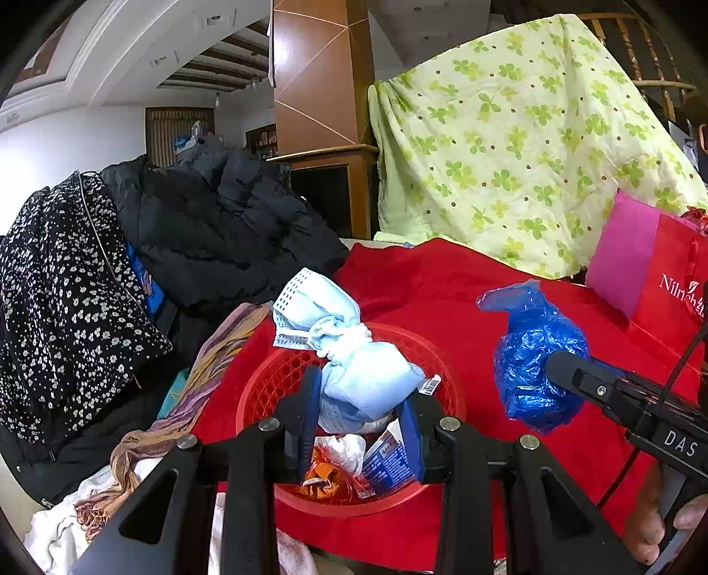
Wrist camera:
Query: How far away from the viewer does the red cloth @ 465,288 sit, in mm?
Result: approximately 715 mm
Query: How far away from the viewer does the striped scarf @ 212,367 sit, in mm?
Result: approximately 390 mm
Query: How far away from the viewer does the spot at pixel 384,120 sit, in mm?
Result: approximately 991 mm
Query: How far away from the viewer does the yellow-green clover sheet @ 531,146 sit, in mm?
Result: approximately 825 mm
